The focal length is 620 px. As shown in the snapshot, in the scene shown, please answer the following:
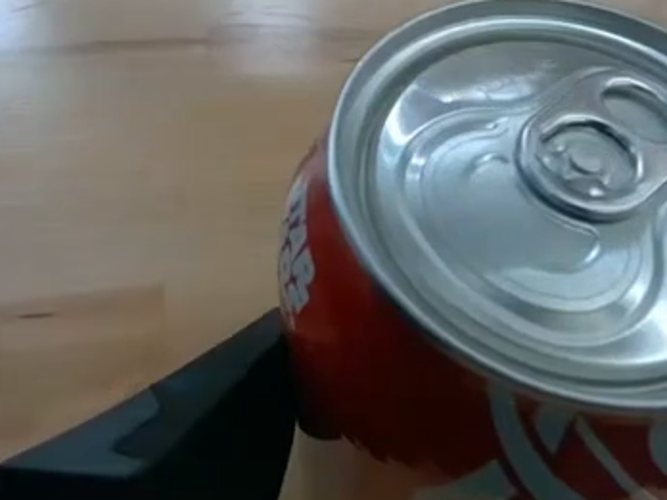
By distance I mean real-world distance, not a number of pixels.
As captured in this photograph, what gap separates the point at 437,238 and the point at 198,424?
1.27 inches

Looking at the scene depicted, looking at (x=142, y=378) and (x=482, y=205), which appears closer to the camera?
(x=482, y=205)

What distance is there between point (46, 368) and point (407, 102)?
14.7cm

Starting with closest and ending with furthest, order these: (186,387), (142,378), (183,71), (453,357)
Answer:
(453,357) → (186,387) → (142,378) → (183,71)

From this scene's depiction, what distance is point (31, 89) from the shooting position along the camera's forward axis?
0.229 metres

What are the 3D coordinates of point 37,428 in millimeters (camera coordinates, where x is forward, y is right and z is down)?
(175, -75, 46)

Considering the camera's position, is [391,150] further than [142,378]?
No

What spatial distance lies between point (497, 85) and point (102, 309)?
14.9 cm

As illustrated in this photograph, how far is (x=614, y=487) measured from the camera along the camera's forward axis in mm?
59

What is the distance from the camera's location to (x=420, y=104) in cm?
7.0

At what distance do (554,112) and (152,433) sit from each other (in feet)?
0.180

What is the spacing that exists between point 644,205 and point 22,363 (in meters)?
0.169

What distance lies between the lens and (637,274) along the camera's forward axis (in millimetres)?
58

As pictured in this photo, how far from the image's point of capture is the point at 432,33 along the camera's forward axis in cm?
7.5

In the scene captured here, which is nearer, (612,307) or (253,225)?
(612,307)

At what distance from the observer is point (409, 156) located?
0.216 ft

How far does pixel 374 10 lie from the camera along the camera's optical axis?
0.855ft

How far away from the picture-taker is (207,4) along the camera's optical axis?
0.255 m

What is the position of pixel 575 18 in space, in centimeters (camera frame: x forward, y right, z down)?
(7.6, 3.2, -3.0)

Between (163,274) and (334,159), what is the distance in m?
0.141

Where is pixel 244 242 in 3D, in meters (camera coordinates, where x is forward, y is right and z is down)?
(0.201, -0.027, -0.003)

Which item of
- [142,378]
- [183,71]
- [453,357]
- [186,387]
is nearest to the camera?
[453,357]

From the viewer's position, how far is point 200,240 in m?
0.201
